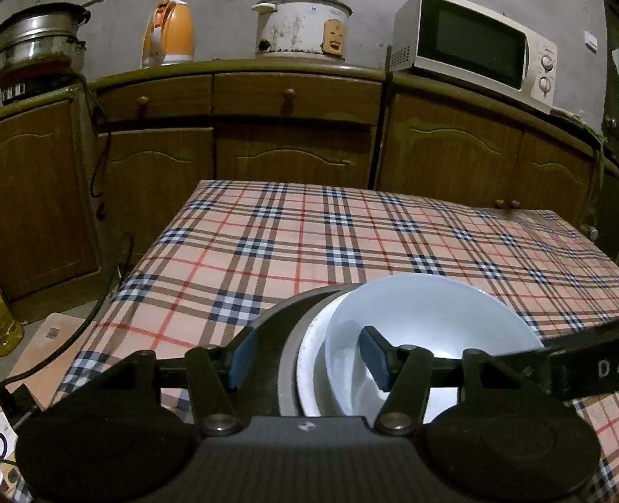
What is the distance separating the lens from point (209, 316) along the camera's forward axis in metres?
0.23

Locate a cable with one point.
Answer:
(95, 310)

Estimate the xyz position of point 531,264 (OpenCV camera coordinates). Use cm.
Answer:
(35.1, 1.4, 37.7)

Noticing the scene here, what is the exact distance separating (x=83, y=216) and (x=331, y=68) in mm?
781

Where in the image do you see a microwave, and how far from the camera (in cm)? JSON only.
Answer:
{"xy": [474, 52], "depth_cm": 55.4}

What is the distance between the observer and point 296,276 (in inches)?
11.46

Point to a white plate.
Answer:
(312, 364)

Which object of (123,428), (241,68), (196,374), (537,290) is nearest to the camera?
(123,428)

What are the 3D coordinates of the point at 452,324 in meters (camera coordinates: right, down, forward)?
(0.091, 0.046, 0.172)

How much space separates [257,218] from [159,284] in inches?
7.00

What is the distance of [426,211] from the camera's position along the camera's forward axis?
0.48 m

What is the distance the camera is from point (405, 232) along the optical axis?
40.4cm

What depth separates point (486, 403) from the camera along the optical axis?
0.192 ft

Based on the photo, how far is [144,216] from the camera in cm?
73.7

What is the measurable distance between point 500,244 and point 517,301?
158mm

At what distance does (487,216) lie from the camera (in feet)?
1.66

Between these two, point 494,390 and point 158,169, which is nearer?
point 494,390

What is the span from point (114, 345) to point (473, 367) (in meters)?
0.22

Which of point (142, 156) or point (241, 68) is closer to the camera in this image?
point (241, 68)

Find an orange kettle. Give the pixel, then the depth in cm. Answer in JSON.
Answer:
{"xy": [168, 30], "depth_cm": 57.1}

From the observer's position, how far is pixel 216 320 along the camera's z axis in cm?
22.5

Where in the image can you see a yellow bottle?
(2,328)

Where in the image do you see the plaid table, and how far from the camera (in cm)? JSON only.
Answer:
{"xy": [350, 240], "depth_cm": 36.5}
